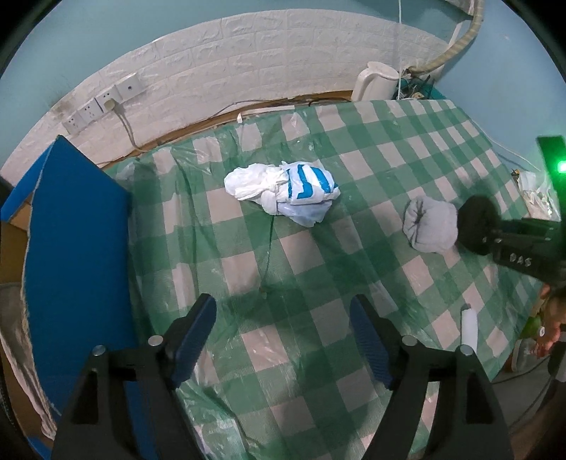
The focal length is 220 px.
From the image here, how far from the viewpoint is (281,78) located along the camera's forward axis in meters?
0.624

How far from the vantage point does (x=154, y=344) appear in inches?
2.65

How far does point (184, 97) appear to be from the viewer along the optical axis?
0.562 metres

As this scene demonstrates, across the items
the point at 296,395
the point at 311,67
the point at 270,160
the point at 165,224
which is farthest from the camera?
the point at 311,67

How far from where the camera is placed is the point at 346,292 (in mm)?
181

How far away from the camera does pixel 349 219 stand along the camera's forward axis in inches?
8.05

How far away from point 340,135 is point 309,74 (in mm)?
629

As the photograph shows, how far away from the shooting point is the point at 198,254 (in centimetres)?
17.7

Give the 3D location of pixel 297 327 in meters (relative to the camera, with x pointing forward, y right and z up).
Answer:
(0.167, 0.013, -0.072)

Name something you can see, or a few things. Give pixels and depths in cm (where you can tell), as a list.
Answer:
- white embossed brick-pattern wall [219, 59]: 48.4 cm
- white plastic kettle [374, 82]: 52.9 cm
- small white cylinder [468, 325]
- flat blue board [74, 247]
- pale grey-blue rolled sock [429, 226]: 16.5 cm

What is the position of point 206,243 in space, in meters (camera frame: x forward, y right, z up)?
(0.182, -0.066, -0.004)

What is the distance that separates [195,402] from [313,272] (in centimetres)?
15.1

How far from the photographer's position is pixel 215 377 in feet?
0.454

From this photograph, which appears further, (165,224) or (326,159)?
(326,159)

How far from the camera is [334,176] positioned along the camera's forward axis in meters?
0.217

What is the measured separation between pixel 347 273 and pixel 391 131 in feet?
0.665

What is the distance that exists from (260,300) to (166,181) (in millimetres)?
149

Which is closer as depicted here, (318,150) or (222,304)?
(222,304)
